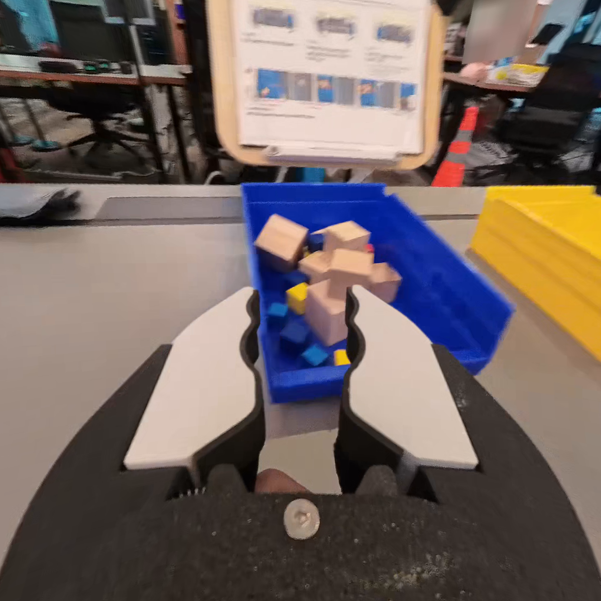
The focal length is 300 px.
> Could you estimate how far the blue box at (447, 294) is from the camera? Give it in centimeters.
Somewhere near 31.7 centimeters.
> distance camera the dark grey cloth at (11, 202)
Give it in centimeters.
Its depth is about 47.4 centimeters.
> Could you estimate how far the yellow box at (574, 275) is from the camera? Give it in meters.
0.353 meters from the camera.
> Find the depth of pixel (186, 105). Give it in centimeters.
About 309.1 centimeters.
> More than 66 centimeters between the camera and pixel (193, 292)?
no
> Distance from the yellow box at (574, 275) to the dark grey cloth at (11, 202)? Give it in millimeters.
Close to 790 millimeters.
